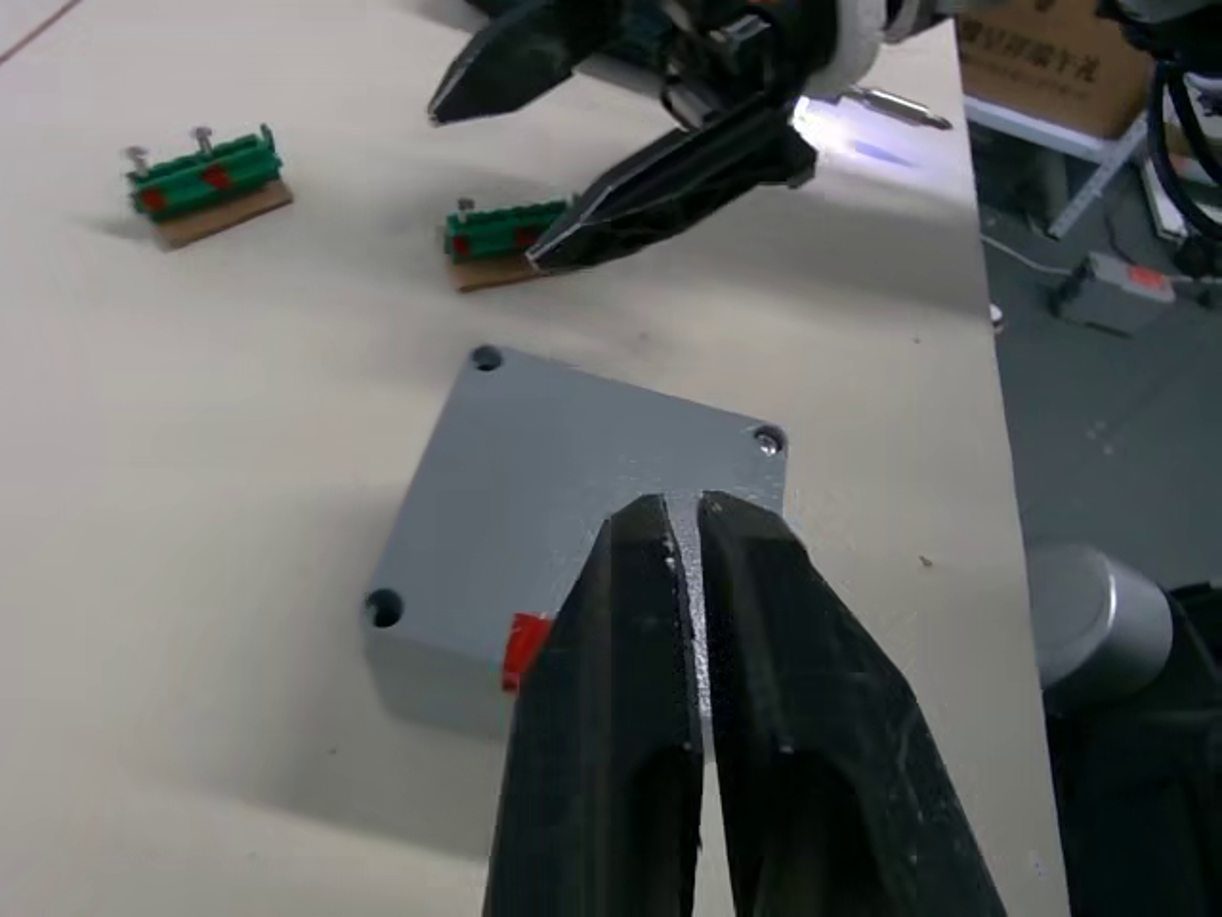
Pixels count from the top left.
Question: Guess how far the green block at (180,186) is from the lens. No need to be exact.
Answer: 23cm

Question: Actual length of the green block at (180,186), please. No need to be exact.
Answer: 5cm

